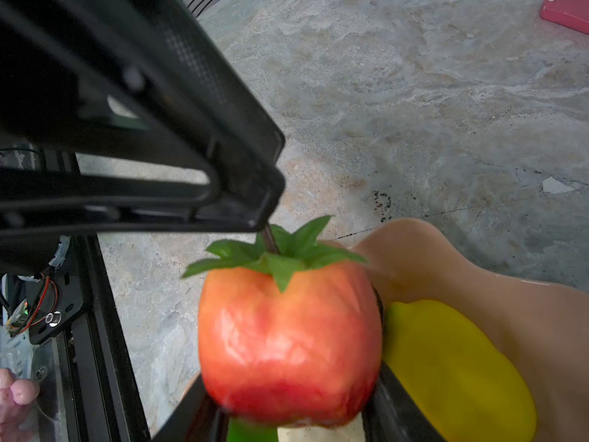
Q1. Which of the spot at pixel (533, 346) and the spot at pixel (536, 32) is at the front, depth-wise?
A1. The spot at pixel (533, 346).

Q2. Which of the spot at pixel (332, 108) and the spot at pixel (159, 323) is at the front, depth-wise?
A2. The spot at pixel (159, 323).

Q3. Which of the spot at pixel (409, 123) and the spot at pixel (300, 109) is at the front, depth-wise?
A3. The spot at pixel (409, 123).

